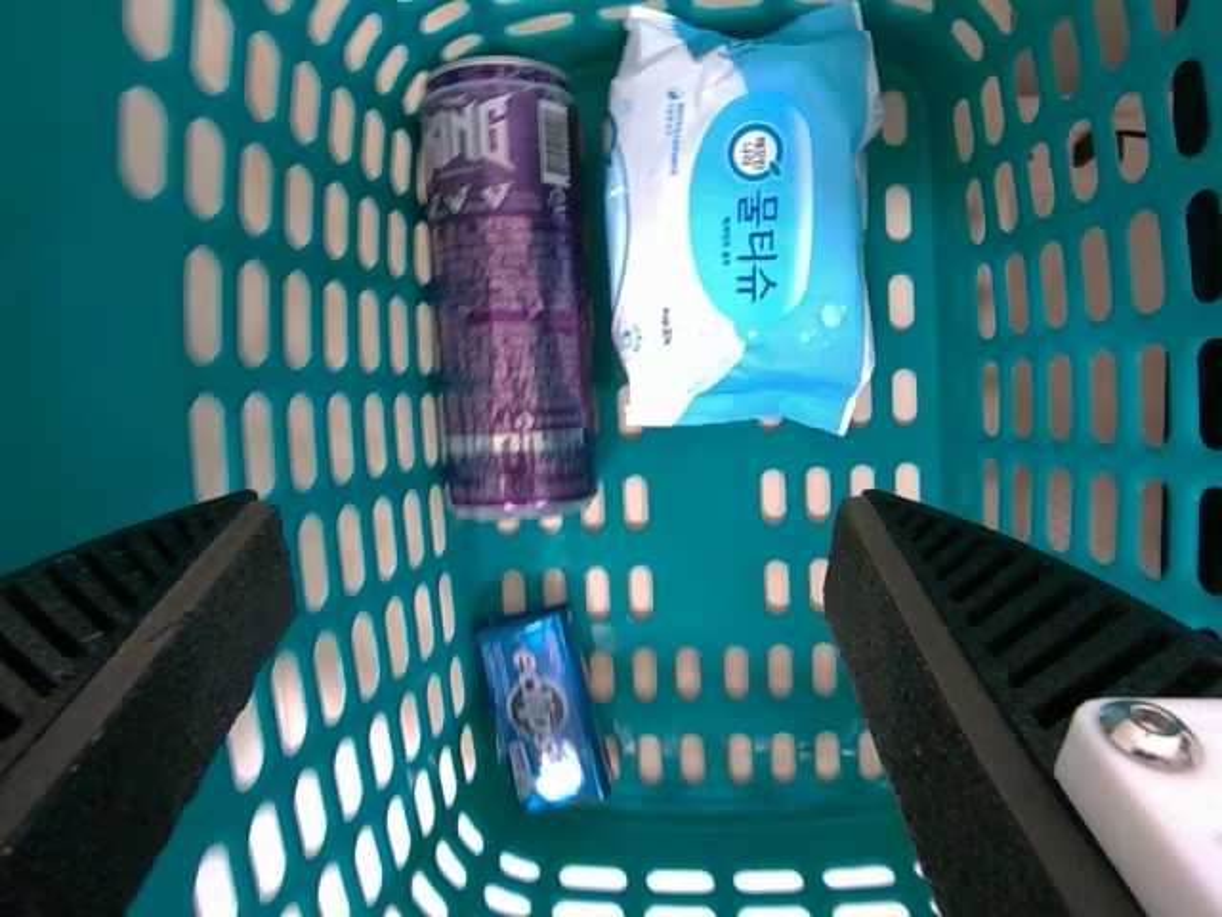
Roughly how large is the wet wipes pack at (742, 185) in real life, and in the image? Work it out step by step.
Physical span ≈ 13.2 cm
Opposite edges: (735, 419), (747, 41)
Span in pixels = √((747 − 735)² + (419 − 41)²) = 378 px
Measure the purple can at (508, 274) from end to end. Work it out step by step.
Physical span ≈ 15.4 cm
Opposite edges: (494, 58), (525, 514)
Span in pixels = √((525 − 494)² + (514 − 58)²) = 457 px
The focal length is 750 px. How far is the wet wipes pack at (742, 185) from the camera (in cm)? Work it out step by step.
Distance from the camera = focal length × physical span / span in pixels = 750 × 13.2 / 378 = 26.2 cm
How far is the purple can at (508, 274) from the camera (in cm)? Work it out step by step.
Distance from the camera = focal length × physical span / span in pixels = 750 × 15.4 / 457 = 25.3 cm
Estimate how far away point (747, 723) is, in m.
0.31
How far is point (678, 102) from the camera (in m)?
0.26
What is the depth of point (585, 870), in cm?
29.0
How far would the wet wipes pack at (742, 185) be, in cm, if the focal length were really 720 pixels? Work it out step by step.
Distance from the camera = focal length × physical span / span in pixels = 720 × 13.2 / 378 = 25.1 cm
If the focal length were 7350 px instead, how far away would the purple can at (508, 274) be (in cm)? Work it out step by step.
Distance from the camera = focal length × physical span / span in pixels = 7350 × 15.4 / 457 = 247.7 cm
